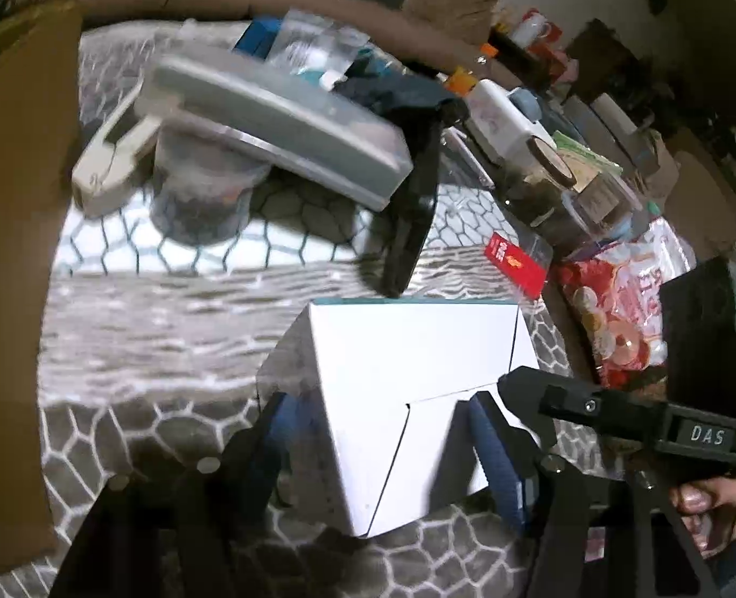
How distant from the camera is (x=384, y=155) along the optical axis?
199mm

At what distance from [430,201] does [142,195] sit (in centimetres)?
21.2

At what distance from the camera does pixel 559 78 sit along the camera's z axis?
5.558 ft

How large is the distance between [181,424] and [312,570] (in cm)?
11.2

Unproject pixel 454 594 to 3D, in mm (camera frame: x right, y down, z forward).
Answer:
(59, 209, 160)

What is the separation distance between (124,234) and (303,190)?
15.5cm

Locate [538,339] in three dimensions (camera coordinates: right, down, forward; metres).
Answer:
(0.185, 0.043, 0.327)

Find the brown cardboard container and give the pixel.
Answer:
(2, 223)

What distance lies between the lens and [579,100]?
701 millimetres

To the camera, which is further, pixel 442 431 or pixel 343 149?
pixel 343 149

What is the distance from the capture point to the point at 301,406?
117 millimetres

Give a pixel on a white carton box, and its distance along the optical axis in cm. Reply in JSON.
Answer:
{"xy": [406, 384], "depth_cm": 11.5}

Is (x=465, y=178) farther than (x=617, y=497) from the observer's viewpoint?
Yes

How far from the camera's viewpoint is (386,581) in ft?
0.500

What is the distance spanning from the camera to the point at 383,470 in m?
0.100

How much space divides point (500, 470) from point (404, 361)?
5.1 cm

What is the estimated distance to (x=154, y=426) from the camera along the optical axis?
0.146 metres

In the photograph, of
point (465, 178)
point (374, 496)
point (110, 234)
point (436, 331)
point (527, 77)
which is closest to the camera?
point (374, 496)

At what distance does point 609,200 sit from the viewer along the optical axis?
12.76 inches

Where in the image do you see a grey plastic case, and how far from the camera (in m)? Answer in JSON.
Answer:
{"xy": [277, 120], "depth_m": 0.168}

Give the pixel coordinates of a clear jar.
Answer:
(202, 196)
